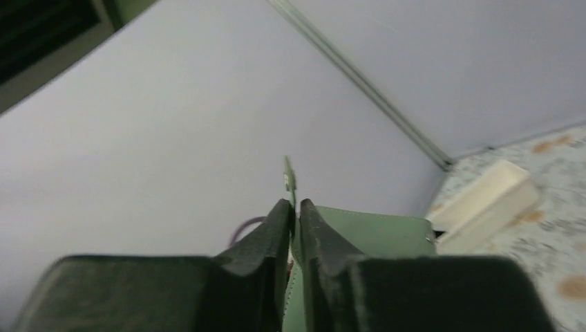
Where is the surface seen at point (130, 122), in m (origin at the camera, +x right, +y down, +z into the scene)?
(-0.397, -0.114, 0.714)

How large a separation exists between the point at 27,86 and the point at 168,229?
2.047 meters

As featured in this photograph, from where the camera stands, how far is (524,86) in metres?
0.638

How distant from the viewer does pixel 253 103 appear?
81.7cm

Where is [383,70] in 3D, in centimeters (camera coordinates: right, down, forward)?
(24.8, -28.0, 84.7)

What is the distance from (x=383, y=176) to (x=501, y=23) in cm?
46.7

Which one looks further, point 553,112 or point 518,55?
point 553,112

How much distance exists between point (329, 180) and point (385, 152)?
0.211 metres

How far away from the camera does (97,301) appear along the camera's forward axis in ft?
0.103

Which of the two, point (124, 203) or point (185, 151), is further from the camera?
point (185, 151)

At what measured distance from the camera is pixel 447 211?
0.648 metres

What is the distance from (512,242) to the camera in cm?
52.0

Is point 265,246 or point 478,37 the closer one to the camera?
point 265,246

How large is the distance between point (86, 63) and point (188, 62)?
9.18 inches

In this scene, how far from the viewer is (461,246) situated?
57.8 centimetres

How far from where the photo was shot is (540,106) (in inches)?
25.64

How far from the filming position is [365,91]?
92.4 cm
